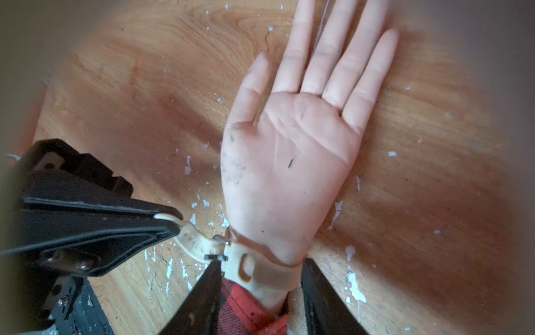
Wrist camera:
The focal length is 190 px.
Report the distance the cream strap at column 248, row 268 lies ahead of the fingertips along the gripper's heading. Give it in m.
about 0.008 meters
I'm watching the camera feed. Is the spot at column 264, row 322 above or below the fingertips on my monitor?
below
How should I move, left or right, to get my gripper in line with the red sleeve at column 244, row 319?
left
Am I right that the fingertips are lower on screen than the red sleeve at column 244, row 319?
no
